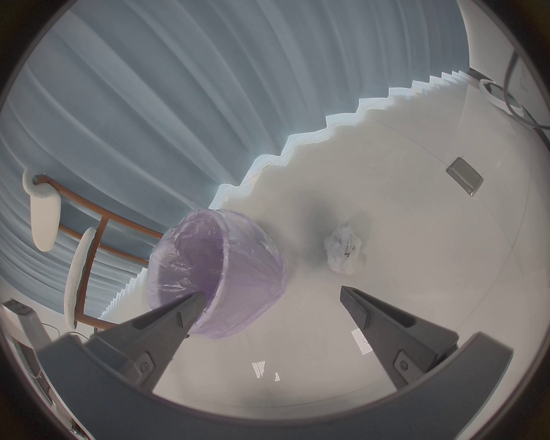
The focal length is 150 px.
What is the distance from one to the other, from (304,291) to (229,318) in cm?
21.2

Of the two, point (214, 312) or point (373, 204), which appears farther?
point (373, 204)

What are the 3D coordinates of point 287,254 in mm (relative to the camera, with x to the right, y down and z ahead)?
(39, 99, 420)

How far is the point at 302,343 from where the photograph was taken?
0.295 m

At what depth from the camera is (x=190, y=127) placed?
0.376 metres

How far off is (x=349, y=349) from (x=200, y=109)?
0.778 m

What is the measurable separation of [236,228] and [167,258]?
178 mm

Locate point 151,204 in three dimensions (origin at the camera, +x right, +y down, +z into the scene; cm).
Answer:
(-53.2, -7.0, 52.9)

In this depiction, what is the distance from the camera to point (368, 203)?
0.370 m

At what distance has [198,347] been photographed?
40.3cm

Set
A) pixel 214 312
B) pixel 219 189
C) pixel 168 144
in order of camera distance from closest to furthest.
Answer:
pixel 214 312 < pixel 168 144 < pixel 219 189

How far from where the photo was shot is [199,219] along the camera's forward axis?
26.5 centimetres

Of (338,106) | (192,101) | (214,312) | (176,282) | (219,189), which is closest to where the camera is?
(214,312)

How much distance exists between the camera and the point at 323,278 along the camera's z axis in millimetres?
346

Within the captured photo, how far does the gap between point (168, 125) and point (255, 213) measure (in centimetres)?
43.6

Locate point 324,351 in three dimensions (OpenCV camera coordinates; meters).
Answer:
(0.118, 0.306, 0.264)

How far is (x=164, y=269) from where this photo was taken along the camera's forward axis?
25.9cm

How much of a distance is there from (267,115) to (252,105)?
0.250ft

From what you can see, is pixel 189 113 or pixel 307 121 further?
pixel 307 121

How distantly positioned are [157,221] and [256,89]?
66.6 centimetres

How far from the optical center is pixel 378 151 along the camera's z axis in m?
0.417

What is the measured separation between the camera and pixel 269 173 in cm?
61.2

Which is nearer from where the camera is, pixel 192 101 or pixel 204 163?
pixel 192 101
